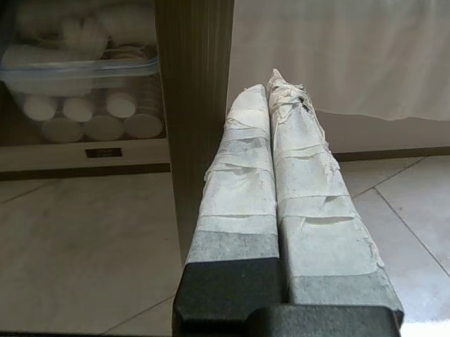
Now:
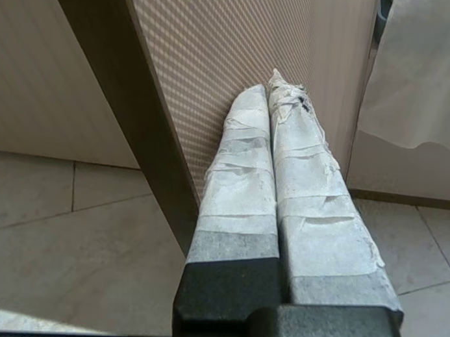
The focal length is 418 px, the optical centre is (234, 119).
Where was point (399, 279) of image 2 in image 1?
hidden
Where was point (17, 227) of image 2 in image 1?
out of view
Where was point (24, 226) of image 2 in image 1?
out of view
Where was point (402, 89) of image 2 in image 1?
[233, 57]
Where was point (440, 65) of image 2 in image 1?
[261, 31]
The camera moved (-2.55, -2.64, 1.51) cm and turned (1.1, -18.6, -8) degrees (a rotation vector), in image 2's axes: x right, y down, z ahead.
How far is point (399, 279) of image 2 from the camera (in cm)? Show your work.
Same point in image 1: hidden, so can't triangulate
Depth ≈ 77.9 cm
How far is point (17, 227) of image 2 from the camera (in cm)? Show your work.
Same point in image 1: out of view, so can't triangulate
Depth ≈ 93.7 cm
